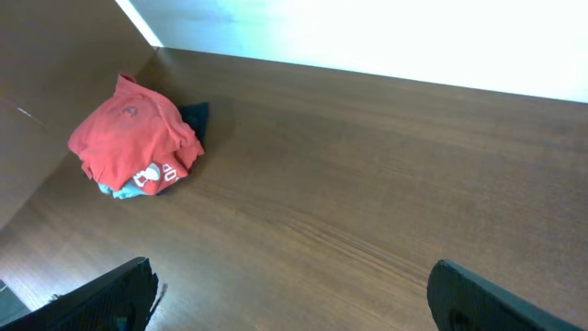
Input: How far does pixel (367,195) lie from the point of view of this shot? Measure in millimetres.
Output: 559
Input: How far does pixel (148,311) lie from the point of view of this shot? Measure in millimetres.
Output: 92
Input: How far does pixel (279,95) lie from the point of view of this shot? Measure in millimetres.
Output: 763
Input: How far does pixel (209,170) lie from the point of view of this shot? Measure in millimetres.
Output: 701
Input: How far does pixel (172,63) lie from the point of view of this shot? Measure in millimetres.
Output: 982
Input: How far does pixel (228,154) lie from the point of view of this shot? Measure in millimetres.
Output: 711
